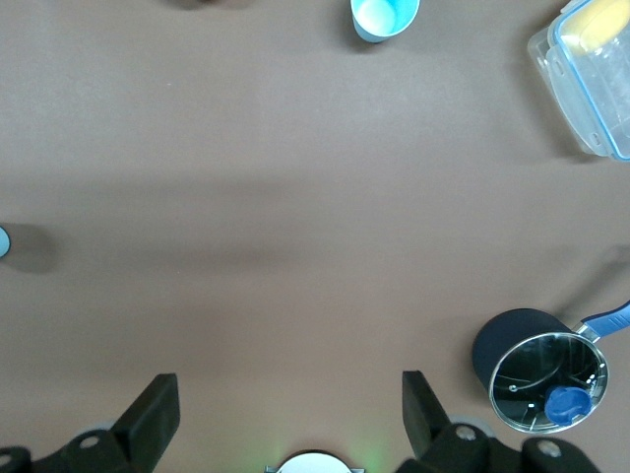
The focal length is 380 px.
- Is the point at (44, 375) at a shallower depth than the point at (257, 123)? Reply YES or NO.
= NO
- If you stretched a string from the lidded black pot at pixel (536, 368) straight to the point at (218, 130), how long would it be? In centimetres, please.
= 60.7
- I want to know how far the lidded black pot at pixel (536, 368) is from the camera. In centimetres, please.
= 59.4
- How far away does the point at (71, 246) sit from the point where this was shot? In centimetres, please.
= 59.4
